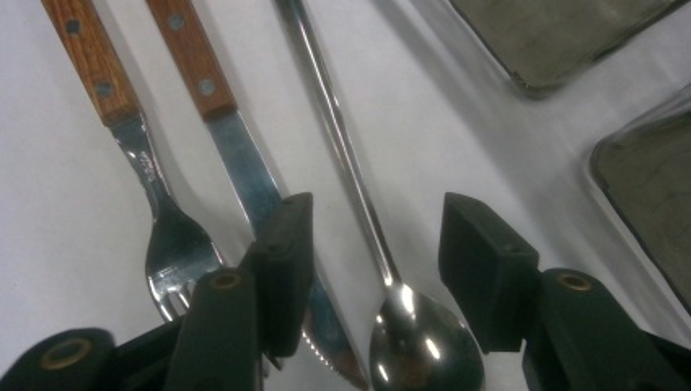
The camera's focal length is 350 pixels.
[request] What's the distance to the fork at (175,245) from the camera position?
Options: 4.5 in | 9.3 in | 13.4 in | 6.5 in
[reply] 4.5 in
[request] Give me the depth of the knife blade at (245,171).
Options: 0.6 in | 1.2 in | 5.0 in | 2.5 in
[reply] 5.0 in
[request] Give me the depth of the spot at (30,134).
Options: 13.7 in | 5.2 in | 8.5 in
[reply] 5.2 in
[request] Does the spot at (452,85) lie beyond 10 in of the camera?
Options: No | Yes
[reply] No
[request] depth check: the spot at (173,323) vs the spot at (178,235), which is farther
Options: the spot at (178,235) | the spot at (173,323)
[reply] the spot at (178,235)
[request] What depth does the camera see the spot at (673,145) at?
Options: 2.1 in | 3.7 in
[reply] 3.7 in
